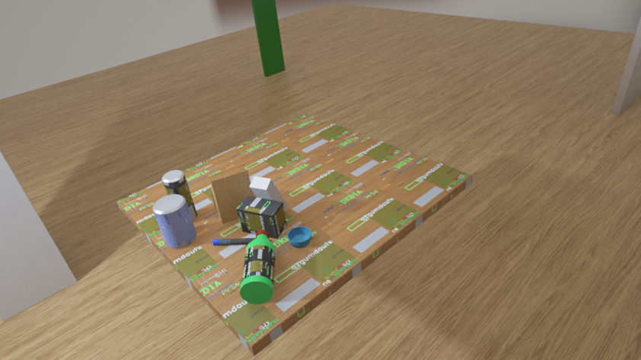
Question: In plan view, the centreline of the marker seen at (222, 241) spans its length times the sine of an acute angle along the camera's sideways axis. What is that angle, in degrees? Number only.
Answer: 83

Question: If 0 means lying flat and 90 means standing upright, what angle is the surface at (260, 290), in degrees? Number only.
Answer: 90

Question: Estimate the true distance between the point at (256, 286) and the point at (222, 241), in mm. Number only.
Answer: 213

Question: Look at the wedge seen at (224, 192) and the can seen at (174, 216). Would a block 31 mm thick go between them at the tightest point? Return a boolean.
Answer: True

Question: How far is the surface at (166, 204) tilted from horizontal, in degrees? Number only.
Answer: 0

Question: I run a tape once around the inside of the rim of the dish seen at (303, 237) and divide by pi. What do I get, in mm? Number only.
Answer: 52

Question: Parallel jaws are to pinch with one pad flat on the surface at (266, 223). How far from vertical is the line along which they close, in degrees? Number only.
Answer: 90

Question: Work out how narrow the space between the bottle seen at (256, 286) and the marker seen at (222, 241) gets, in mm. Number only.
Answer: 7

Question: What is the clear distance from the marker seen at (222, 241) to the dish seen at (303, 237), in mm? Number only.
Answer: 39

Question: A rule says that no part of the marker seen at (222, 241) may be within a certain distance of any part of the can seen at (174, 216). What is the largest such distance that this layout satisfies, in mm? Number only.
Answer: 54

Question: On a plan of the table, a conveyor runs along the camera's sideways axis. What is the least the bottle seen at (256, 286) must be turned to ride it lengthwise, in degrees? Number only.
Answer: 87

